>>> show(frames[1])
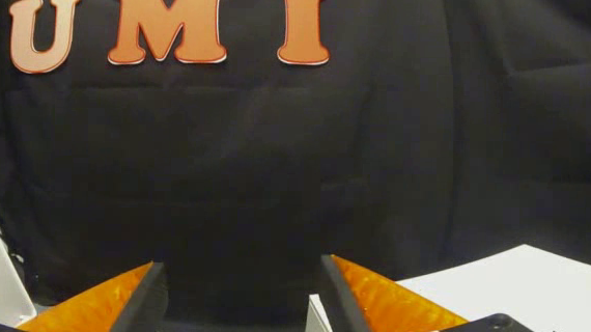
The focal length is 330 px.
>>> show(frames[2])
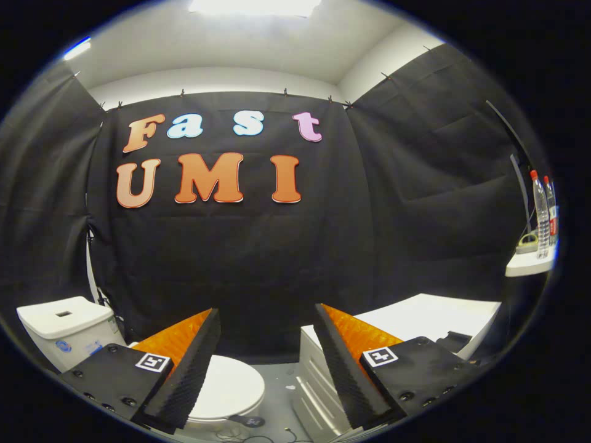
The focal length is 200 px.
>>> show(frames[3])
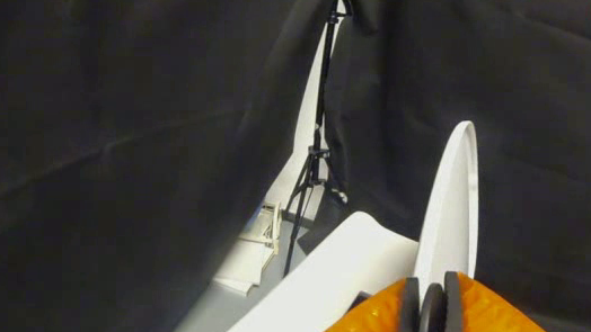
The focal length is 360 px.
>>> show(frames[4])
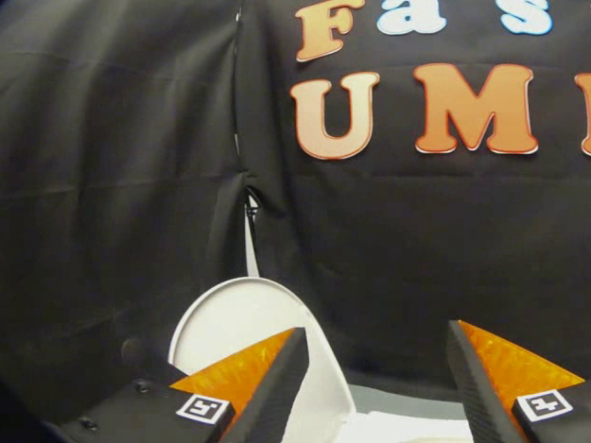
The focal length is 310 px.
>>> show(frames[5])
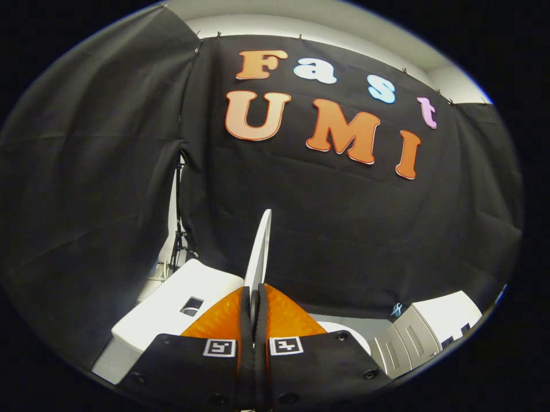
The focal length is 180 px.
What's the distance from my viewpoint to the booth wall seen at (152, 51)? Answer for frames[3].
782 mm.

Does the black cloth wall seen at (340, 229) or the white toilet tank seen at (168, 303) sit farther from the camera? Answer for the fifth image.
The black cloth wall.

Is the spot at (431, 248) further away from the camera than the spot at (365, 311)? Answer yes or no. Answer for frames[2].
No.

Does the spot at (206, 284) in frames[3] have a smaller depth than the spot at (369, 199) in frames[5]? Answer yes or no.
No.

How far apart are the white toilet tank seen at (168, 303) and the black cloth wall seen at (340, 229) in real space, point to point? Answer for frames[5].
1011 mm.

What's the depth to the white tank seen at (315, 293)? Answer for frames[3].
451 mm.

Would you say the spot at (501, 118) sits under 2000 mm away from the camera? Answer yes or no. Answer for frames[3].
Yes.

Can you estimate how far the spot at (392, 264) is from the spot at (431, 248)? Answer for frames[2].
332 mm.

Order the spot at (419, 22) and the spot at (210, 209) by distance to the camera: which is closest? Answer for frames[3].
The spot at (419, 22).

